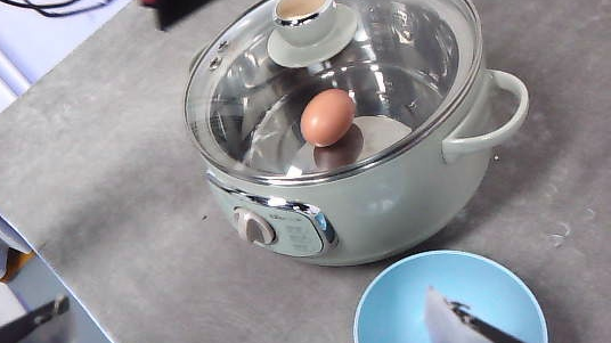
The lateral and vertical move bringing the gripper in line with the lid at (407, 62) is 5.4 inches to the right and 1.2 inches up.
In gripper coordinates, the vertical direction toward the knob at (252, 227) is down.
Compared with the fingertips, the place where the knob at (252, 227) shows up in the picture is higher.
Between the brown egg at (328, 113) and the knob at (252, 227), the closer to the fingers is the knob.
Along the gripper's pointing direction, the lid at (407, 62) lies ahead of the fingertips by 14.3 inches.
